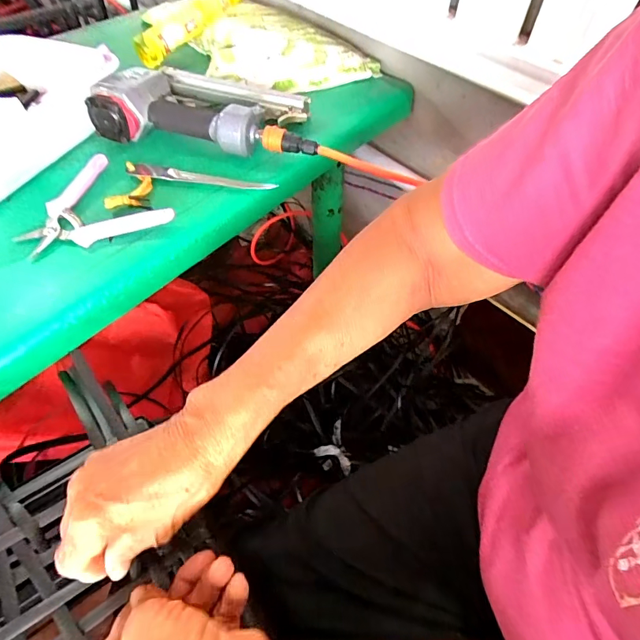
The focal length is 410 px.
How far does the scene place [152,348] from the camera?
0.771 m

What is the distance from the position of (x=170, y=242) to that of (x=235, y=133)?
0.522ft

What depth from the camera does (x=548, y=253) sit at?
22.3 centimetres

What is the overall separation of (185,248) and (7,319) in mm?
168

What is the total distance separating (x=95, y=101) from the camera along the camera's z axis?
1.553 ft

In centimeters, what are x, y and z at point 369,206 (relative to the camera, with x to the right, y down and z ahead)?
(10.2, -23.5, 85.1)

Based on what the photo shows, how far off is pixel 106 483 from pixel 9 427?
53.3cm

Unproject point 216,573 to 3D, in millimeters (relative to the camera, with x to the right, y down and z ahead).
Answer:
(-61, 148, 241)

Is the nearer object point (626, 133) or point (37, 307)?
point (626, 133)

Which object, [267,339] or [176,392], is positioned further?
[176,392]

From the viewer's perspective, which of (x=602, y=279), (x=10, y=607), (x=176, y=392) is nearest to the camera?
(x=602, y=279)

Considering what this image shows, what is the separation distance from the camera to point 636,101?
0.541ft

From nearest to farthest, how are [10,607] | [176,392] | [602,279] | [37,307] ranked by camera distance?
[602,279]
[10,607]
[37,307]
[176,392]

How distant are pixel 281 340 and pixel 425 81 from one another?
1.631 ft

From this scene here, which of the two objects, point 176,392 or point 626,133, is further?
point 176,392

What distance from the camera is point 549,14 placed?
42.2cm

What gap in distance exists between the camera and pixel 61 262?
401 millimetres

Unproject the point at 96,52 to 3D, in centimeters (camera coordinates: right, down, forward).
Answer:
(-27.3, -32.6, 50.2)

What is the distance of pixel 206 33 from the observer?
2.085 ft

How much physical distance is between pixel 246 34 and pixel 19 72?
1.020ft

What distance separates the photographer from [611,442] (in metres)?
0.224

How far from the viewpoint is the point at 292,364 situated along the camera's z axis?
0.268 metres

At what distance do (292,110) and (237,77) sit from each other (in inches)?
4.92
